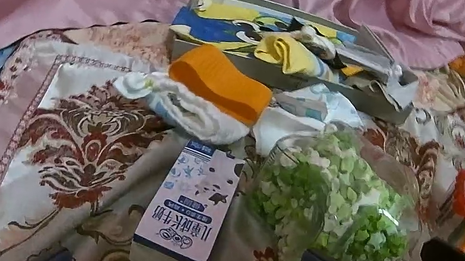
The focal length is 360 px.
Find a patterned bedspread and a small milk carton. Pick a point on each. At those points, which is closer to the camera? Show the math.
Patterned bedspread: at (54, 160), depth ≈ 29.2 cm
Small milk carton: at (178, 229), depth ≈ 24.3 cm
Depths: 24.3 < 29.2
Closer to the camera: small milk carton
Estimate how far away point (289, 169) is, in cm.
27.3
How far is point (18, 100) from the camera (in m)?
0.34
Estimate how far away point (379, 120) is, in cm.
43.8
